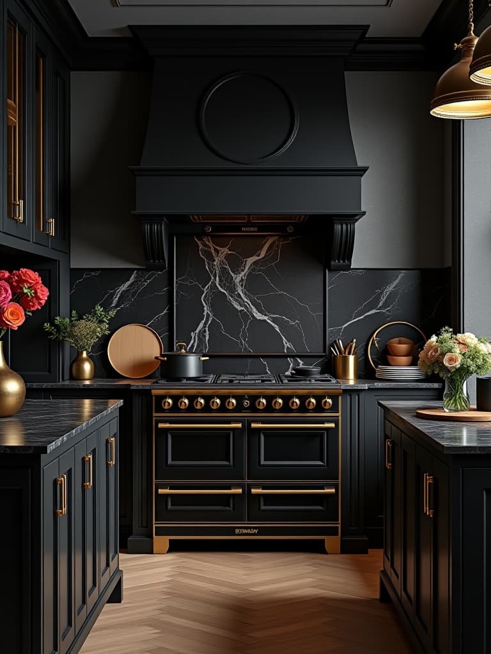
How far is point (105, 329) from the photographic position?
4.35m

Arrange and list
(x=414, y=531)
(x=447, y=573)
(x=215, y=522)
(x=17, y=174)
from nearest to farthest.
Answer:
1. (x=447, y=573)
2. (x=414, y=531)
3. (x=17, y=174)
4. (x=215, y=522)

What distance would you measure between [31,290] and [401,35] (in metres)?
2.92

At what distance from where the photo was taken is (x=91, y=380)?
4258 millimetres

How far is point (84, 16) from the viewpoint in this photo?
13.0 ft

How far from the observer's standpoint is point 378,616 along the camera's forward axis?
3014mm

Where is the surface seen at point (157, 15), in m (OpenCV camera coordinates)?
(-0.51, -1.80, 3.92)

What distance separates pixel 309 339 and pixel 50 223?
5.87 ft

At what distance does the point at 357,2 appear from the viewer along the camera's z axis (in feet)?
12.3

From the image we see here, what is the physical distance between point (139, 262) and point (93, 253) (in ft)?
1.01

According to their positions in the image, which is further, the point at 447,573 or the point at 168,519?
the point at 168,519

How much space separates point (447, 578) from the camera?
2.08 meters

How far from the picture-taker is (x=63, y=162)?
4.25 meters

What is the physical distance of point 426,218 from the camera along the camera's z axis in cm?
446

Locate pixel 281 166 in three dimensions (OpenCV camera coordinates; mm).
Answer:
(213, -946, 4008)

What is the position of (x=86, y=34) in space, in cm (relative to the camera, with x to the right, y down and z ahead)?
(-98, -181, 421)

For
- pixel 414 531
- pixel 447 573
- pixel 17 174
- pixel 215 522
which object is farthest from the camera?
pixel 215 522

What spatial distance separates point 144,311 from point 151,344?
0.23m

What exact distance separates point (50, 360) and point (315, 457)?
5.62 feet

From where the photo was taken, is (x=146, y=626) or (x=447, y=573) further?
(x=146, y=626)

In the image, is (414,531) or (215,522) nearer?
(414,531)

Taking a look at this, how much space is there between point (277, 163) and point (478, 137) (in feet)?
3.89

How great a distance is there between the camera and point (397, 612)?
2.84m
